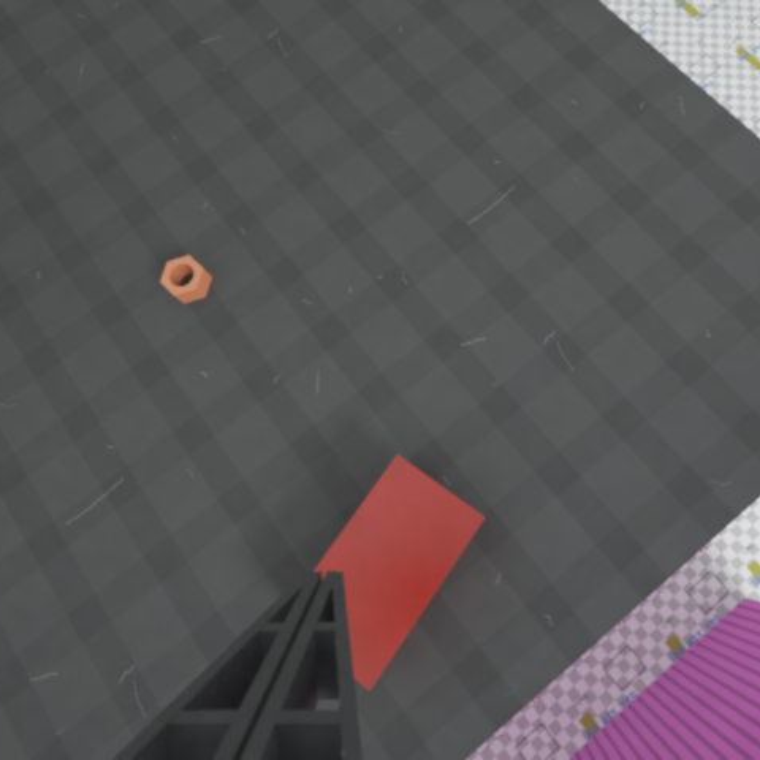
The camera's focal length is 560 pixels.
estimated depth of the nut (m): 0.28
the nut lateral side relative to the gripper: left
pixel (542,640) horizontal offset from tool tip (m): right 0.07
closer object to fingertips pixel (632,228) vs the block: block
remaining TCP advance to pixel (542,640) (m): 0.10
Own-frame vertical fingertip shift toward the nut: up
